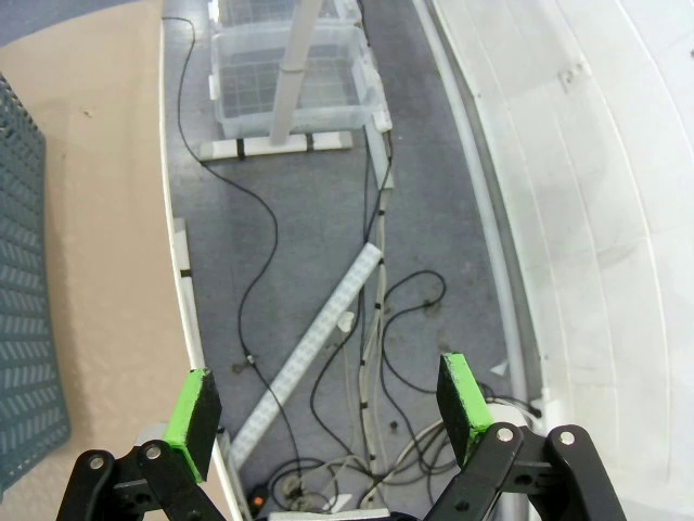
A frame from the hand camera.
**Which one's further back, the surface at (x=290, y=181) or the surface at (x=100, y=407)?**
the surface at (x=290, y=181)

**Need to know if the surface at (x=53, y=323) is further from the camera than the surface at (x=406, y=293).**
no

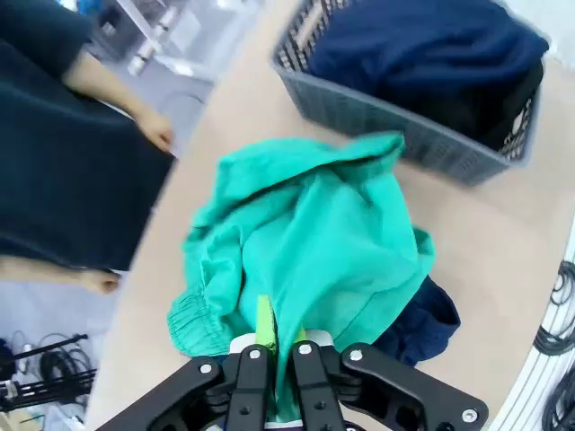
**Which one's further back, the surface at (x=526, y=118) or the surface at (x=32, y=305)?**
the surface at (x=32, y=305)

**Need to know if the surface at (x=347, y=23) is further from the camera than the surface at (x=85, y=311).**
no

